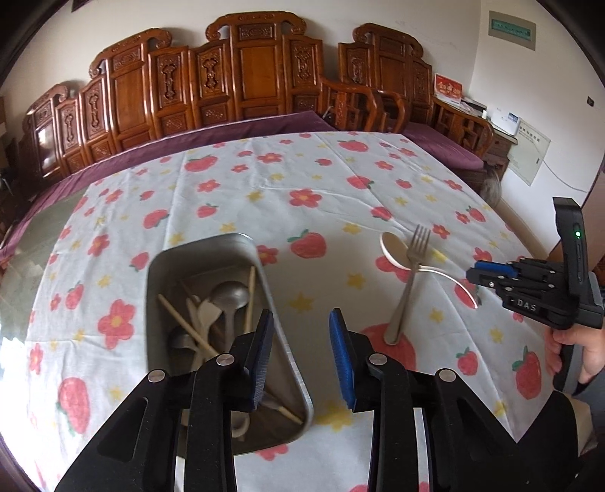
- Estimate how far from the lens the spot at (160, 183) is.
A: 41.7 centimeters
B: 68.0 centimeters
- A
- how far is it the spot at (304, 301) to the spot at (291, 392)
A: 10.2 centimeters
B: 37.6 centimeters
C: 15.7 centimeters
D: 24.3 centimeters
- A
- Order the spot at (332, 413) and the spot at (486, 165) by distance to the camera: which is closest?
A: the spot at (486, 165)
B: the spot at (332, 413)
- B
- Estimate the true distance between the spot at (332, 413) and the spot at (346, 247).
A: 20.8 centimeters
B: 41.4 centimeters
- A
